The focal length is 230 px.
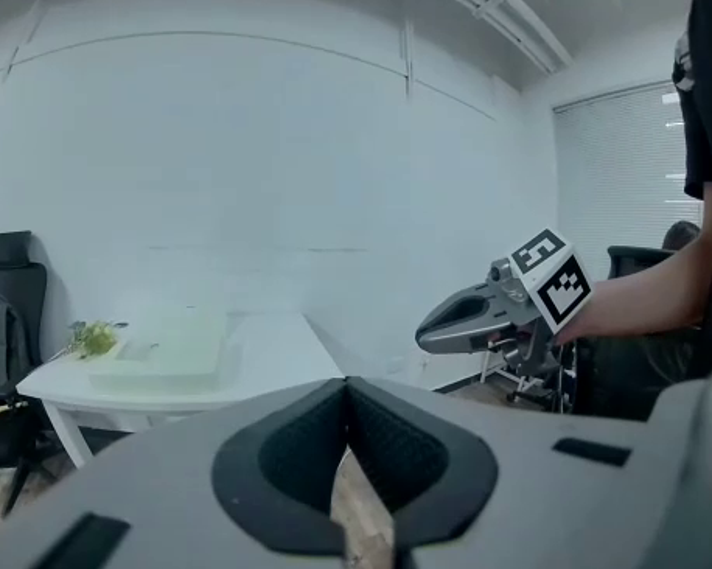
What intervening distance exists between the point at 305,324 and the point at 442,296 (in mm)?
954

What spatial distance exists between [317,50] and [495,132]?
1.440 m

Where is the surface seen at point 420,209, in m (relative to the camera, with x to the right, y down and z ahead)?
(0.381, -0.434, 1.303)

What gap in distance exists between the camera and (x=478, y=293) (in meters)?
0.282

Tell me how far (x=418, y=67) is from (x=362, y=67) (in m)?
0.432

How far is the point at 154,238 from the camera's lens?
783 mm

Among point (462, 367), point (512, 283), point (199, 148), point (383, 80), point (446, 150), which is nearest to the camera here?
point (512, 283)

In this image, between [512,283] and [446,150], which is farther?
[446,150]

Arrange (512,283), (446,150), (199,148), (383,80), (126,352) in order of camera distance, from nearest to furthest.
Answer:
(512,283) → (126,352) → (199,148) → (383,80) → (446,150)

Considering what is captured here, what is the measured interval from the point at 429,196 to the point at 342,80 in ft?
2.699

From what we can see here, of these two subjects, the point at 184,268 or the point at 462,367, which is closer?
the point at 184,268

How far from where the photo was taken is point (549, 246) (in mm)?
207

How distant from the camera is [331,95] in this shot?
95.4 cm

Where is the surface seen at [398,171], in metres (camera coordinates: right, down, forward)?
(0.244, -0.617, 1.195)

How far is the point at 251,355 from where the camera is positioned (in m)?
0.680

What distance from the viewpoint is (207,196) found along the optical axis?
2.763ft

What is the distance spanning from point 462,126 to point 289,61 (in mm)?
1180

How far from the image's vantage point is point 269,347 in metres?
0.745

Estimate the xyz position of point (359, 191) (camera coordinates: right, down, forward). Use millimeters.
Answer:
(24, -467, 1126)

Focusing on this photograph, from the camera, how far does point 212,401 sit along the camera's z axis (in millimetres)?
449

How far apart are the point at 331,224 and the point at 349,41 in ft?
3.563

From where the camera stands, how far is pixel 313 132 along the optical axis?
0.964 m

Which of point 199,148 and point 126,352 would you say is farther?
point 199,148
